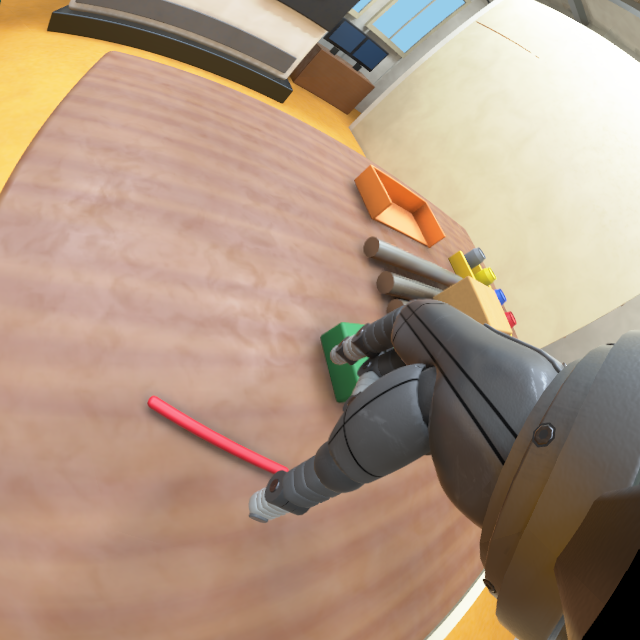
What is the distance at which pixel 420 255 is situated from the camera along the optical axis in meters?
0.684

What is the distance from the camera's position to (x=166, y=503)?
0.175 metres

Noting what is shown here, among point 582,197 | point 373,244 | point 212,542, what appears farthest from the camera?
point 582,197

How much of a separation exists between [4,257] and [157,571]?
27.0cm

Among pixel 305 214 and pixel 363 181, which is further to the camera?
pixel 363 181

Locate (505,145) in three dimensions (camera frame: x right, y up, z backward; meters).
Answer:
(1.776, 1.671, -2.261)

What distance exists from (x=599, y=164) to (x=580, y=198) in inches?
15.46

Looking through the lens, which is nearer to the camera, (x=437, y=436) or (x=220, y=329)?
(x=437, y=436)

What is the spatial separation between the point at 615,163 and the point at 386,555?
10.030 feet

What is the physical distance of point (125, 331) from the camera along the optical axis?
0.213 m

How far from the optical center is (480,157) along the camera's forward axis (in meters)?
2.476

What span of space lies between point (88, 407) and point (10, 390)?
2.50 inches

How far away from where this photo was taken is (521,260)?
220.0cm

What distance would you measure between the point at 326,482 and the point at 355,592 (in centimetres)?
25.8

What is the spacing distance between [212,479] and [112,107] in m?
0.476

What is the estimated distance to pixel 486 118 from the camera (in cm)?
238.5

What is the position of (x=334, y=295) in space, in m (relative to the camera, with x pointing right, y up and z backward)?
(0.019, 0.032, -0.404)

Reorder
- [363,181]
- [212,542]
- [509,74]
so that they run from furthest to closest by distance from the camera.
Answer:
[509,74] > [363,181] > [212,542]

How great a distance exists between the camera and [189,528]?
0.575 ft

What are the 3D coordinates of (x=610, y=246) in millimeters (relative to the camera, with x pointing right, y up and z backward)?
(2240, 567, -1588)

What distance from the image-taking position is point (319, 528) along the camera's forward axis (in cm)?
23.8

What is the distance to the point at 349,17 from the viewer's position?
10.746ft

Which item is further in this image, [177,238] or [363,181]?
[363,181]
